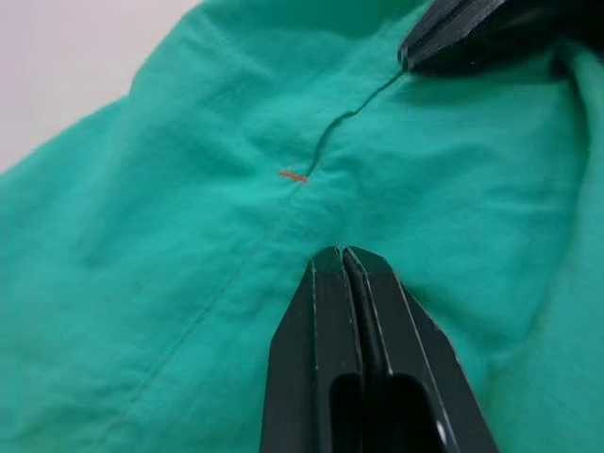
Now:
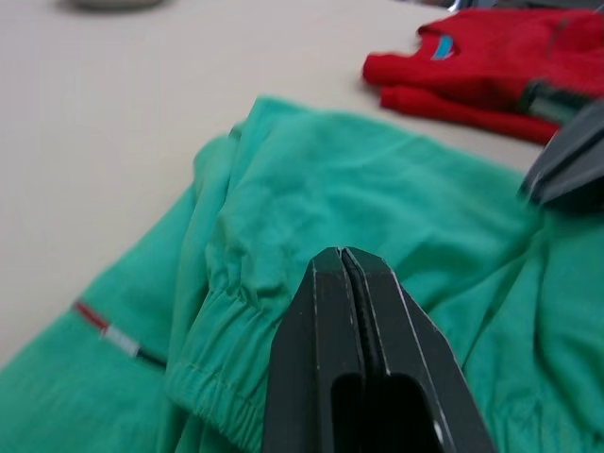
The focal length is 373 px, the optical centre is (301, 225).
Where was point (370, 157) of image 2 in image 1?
out of view
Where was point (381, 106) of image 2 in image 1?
out of view
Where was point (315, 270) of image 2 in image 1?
on the gripper
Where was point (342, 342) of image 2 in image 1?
on the gripper
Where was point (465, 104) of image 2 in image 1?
out of view
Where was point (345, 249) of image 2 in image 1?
on the gripper
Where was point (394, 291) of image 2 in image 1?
on the gripper
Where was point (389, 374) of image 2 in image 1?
on the gripper
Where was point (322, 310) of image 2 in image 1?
on the gripper
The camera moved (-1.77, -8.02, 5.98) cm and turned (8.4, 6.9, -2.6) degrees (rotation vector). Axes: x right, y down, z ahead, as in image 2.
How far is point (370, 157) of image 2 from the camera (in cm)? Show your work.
Match in image 1: out of view, so can't triangulate
Depth: about 14.8 cm
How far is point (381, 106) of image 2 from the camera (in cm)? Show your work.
Match in image 1: out of view, so can't triangulate
Depth: about 28.9 cm
